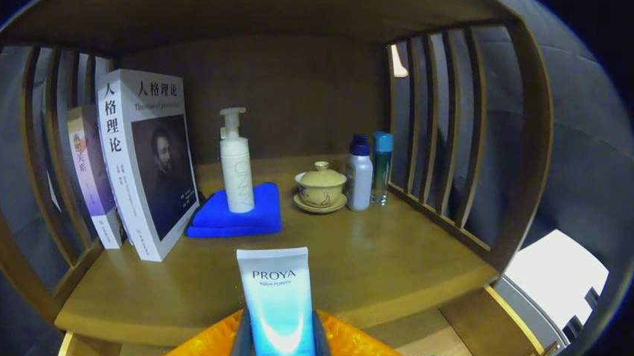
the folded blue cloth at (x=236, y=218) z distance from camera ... 326 mm.
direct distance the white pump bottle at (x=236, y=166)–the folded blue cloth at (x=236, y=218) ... 87 mm.
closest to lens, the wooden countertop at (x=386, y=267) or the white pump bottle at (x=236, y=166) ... The wooden countertop.
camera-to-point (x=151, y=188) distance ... 240 mm.
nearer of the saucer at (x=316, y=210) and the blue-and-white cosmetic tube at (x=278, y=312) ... The blue-and-white cosmetic tube.
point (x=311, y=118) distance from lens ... 459 mm.
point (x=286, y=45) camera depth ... 397 mm.
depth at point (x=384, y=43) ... 427 mm.
